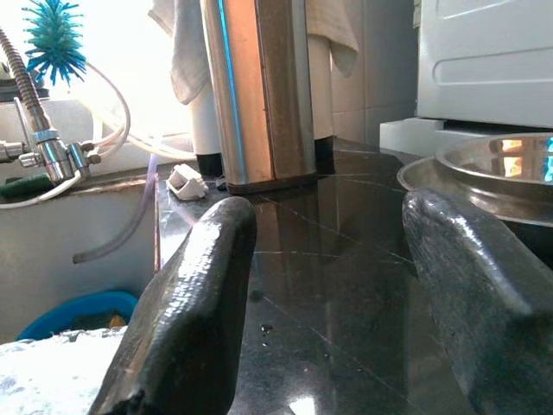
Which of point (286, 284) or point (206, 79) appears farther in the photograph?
point (206, 79)

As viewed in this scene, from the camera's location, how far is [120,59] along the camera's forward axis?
51.6 centimetres

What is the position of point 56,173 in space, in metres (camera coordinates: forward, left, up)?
(0.351, 0.220, 0.029)

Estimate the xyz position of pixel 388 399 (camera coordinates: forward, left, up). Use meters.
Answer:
(0.123, -0.042, -0.071)

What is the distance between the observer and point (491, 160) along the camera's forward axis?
0.270 metres

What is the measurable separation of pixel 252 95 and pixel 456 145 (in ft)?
0.647

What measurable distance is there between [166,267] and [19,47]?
0.404 meters

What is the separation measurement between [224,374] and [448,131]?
48.2cm

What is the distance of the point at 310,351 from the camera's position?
5.90 inches

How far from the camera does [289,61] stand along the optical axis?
0.355 meters

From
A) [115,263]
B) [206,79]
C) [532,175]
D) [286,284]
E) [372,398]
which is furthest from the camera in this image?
[115,263]

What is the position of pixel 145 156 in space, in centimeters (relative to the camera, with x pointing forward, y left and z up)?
(56.3, 20.8, 7.4)

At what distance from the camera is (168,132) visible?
1.818 feet

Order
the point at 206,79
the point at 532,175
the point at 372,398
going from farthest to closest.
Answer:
the point at 206,79 > the point at 532,175 > the point at 372,398

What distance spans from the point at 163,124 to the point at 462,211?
534mm

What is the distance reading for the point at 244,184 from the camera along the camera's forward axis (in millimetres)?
377

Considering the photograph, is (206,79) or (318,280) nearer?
(318,280)

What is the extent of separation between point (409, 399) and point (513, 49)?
40.2cm

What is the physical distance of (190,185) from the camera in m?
0.381

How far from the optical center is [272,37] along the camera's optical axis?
342 millimetres

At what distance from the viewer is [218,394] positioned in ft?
0.208
